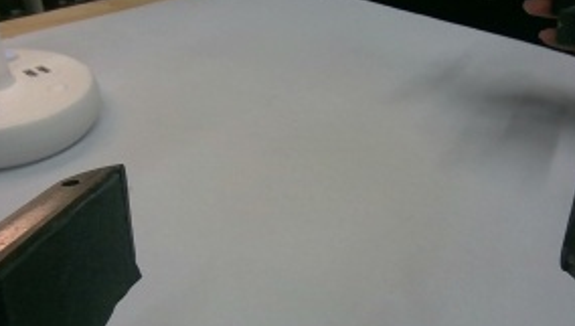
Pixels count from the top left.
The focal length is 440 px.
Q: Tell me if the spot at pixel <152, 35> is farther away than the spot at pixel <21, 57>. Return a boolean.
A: true
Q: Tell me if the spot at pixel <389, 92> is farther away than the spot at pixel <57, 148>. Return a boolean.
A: true
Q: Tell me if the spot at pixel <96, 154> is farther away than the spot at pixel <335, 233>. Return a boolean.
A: true
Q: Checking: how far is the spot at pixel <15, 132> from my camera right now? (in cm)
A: 25.4 centimetres
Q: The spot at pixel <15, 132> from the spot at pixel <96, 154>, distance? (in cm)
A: 4.6 centimetres
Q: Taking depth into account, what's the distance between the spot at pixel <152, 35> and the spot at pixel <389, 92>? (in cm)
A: 24.4 centimetres
